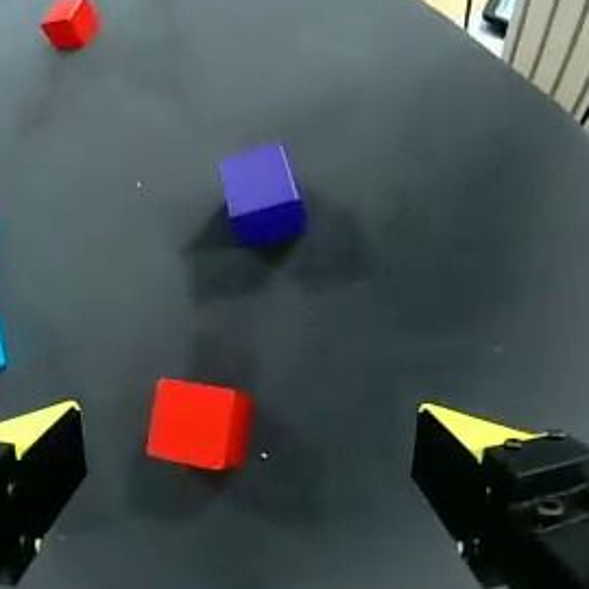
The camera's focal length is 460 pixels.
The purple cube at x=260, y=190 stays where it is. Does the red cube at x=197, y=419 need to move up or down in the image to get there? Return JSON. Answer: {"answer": "up"}
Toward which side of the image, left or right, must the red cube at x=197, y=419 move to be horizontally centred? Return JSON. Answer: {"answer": "right"}
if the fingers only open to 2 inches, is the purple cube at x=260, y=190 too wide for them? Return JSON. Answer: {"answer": false}
